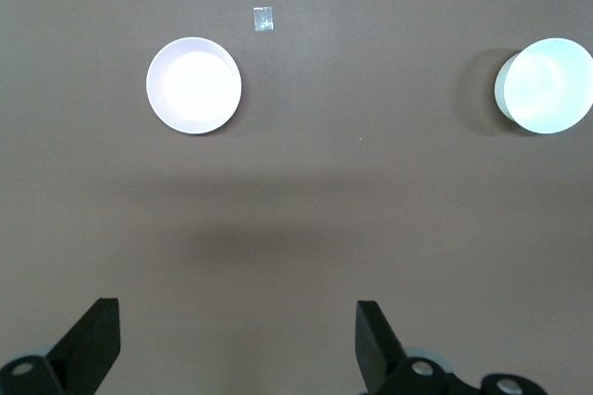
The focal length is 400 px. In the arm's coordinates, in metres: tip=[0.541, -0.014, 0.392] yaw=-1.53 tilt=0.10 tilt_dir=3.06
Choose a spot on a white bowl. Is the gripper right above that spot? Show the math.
White bowl: pixel (194, 79)
Spot straight below the gripper: (260, 148)
Gap right in the picture ≈ -0.088 m
Gap up in the picture ≈ 0.096 m
Picture right, in the arm's axes = (cos(yaw), sin(yaw)) = (cos(-1.53), sin(-1.53)) = (0.041, -0.999)
Picture up, in the arm's axes = (-sin(yaw), cos(yaw)) = (0.999, 0.041)
Move = gap right × picture right + gap up × picture up = -0.088 × (0.041, -0.999) + 0.096 × (0.999, 0.041) = (0.092, 0.092) m
Goal = tip + move = (0.541, -0.014) + (0.092, 0.092) = (0.633, 0.078) m
Distance to move = √(0.092² + 0.092²) = 0.130 m
Lined up (within 0.02 m)? 0.130 ≥ 0.02, so no
